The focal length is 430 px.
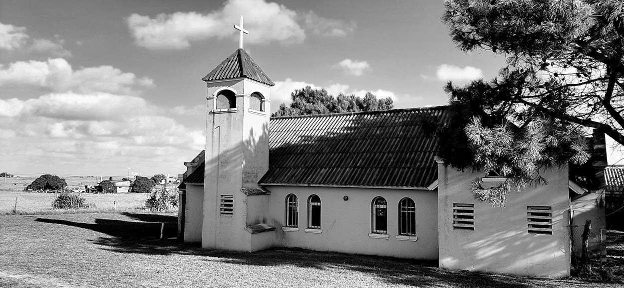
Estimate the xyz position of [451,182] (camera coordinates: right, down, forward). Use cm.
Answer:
(422, 116, 1301)

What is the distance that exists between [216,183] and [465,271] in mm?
9615

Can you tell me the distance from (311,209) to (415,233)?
4.14 meters

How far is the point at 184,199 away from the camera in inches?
811

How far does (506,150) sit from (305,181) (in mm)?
8875

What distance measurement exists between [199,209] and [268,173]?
379 cm

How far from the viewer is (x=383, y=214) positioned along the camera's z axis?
50.2 ft

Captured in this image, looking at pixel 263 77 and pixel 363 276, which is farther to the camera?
pixel 263 77

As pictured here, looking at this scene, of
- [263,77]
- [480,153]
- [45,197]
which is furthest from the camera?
[45,197]

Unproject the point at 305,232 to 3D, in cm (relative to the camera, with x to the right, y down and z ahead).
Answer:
(-26, 340, 1655)

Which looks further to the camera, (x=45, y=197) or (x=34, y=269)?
(x=45, y=197)

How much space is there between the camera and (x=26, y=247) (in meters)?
16.3

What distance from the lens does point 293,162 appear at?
1791cm

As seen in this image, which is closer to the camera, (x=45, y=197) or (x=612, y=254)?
(x=612, y=254)

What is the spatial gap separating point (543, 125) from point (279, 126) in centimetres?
1399

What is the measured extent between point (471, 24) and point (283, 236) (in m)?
10.8

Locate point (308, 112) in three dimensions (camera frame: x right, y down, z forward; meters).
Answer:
(-0.34, -2.86, 38.62)

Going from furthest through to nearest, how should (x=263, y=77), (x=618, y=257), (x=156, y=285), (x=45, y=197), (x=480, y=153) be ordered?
(x=45, y=197) → (x=263, y=77) → (x=618, y=257) → (x=156, y=285) → (x=480, y=153)

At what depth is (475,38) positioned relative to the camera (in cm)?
994

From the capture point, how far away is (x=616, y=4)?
324 inches

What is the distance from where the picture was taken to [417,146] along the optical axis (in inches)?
643

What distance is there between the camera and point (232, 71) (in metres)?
17.4

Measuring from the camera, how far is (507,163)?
8.91 metres
